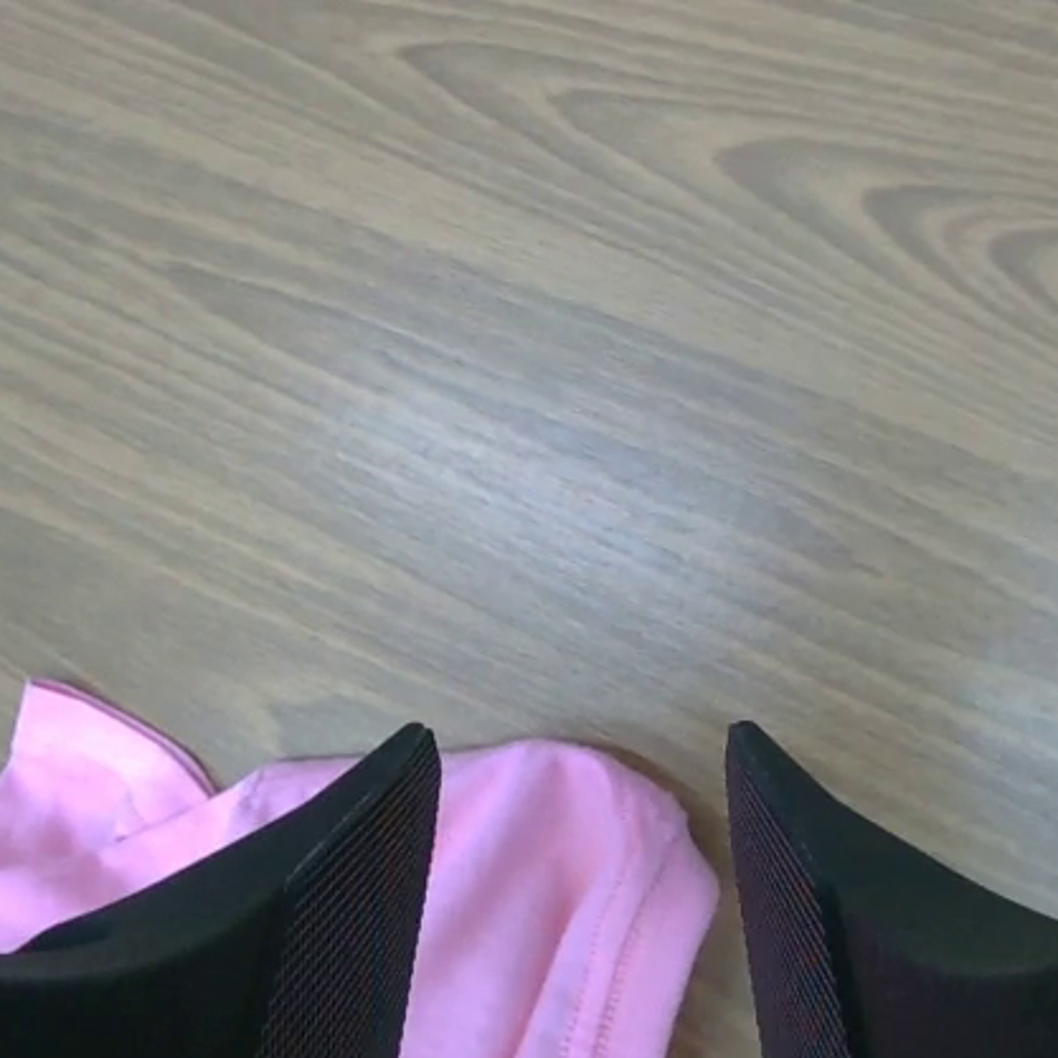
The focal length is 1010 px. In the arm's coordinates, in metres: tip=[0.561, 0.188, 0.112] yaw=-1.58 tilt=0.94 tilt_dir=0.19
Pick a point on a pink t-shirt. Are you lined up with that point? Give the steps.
Pink t-shirt: pixel (572, 889)
Where the gripper would land if it went straight down: (696, 712)
Error right in the picture ≈ -0.026 m
Error up in the picture ≈ -0.038 m
Picture right, in the arm's axes = (cos(yaw), sin(yaw)) = (cos(-1.58), sin(-1.58)) = (-0.009, -1.000)
Picture up, in the arm's axes = (-sin(yaw), cos(yaw)) = (1.000, -0.009)
Move = error right × picture right + error up × picture up = -0.026 × (-0.009, -1.000) + (-0.038) × (1.000, -0.009) = (-0.038, 0.026) m
New position = tip + move = (0.561, 0.188) + (-0.038, 0.026) = (0.523, 0.214) m
Distance to move = √((-0.038)² + 0.026²) = 0.046 m
Lined up (within 0.02 m)? 0.046 ≥ 0.02, so no
